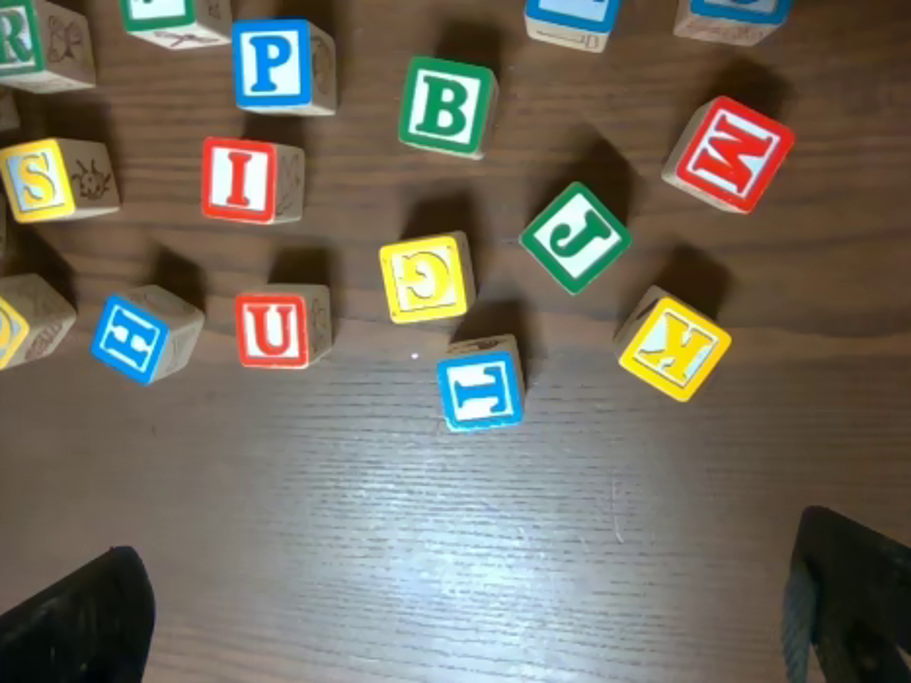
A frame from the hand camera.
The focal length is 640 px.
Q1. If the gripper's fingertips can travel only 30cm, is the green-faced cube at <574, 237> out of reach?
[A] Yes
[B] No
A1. [B] No

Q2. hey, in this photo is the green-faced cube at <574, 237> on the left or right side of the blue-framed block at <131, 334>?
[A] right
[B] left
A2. [A] right

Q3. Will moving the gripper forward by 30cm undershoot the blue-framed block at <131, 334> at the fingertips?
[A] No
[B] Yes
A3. [A] No

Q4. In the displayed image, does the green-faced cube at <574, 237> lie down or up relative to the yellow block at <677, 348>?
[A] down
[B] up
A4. [B] up

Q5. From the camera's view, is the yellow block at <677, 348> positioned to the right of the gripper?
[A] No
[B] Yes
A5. [B] Yes

